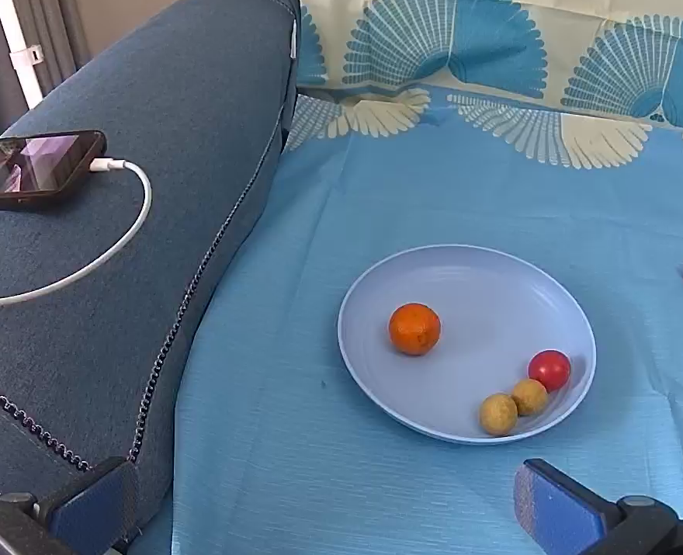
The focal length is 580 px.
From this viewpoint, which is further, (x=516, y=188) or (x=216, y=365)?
(x=516, y=188)

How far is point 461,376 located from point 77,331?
267 millimetres

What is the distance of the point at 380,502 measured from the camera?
34.5 cm

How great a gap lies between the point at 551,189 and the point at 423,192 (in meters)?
0.144

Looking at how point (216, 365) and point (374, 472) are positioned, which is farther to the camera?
point (216, 365)

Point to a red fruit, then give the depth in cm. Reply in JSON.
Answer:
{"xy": [549, 369], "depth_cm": 39.6}

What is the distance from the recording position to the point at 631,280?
0.497m

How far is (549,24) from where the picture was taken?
647 mm

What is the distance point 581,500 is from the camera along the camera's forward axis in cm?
10.4

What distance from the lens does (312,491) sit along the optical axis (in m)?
0.350

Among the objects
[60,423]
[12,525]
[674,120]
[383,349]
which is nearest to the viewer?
[12,525]

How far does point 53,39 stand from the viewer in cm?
88.7

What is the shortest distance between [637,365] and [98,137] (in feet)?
1.442

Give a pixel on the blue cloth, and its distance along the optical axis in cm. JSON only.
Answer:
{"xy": [424, 504], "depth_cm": 34.3}

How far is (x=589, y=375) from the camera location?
0.388 meters

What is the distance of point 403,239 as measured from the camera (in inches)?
21.17

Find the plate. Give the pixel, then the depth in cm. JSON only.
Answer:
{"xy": [370, 365], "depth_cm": 41.6}

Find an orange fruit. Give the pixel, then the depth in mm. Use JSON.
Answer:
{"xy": [414, 330], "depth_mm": 416}

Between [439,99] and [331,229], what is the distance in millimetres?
284

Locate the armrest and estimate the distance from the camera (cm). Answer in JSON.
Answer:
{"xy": [78, 293], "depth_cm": 31.0}

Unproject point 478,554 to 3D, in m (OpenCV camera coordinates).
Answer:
(0.085, 0.168, 0.318)

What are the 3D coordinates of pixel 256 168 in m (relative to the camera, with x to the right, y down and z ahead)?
(-0.086, -0.111, 0.578)
